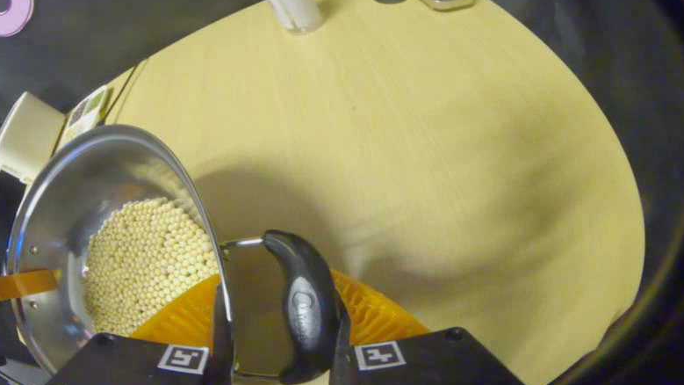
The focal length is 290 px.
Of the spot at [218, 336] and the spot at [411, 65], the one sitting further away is the spot at [411, 65].
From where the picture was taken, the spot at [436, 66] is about 272 mm away.
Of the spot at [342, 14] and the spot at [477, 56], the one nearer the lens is the spot at [477, 56].
